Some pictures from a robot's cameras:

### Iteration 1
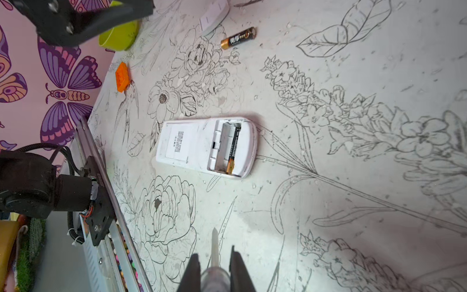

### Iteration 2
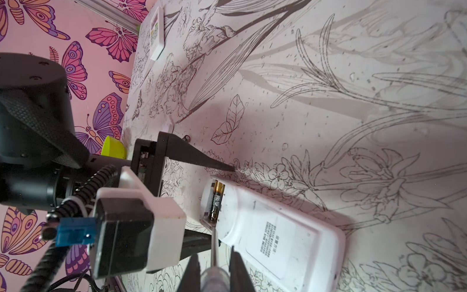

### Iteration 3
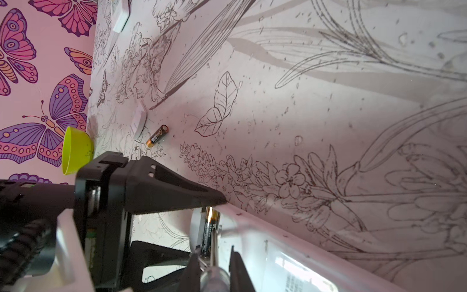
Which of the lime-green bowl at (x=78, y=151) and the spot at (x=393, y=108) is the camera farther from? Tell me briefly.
the lime-green bowl at (x=78, y=151)
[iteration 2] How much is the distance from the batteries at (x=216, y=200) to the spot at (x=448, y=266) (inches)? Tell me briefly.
About 6.6 inches, straight-line.
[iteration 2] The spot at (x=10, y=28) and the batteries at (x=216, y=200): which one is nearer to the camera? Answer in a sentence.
That's the batteries at (x=216, y=200).
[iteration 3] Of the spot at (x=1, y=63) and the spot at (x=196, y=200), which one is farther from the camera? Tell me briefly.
the spot at (x=1, y=63)
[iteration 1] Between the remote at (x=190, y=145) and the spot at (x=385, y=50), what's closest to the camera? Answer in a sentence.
The spot at (x=385, y=50) is in front.
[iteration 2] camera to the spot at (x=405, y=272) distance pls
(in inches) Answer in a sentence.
I'd say 4.7 inches.
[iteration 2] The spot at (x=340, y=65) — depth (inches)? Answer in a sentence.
It's about 6.5 inches away.
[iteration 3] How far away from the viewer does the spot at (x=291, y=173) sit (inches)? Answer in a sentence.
The spot at (x=291, y=173) sits about 5.5 inches away.
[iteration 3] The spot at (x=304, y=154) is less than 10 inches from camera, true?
yes
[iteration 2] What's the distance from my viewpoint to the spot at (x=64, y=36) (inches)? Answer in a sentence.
The camera is 23.0 inches from the spot at (x=64, y=36).
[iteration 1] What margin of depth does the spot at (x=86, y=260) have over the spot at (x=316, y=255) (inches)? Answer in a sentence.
The gap is 7.7 inches.
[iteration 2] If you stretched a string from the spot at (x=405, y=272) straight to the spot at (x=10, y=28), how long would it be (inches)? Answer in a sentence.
They're about 35.2 inches apart.
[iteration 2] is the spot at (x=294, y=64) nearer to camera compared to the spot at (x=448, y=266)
no
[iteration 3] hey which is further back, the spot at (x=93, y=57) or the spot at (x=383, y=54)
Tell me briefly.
Probably the spot at (x=93, y=57).
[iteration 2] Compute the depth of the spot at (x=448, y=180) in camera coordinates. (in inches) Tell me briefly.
Estimated at 4.5 inches.
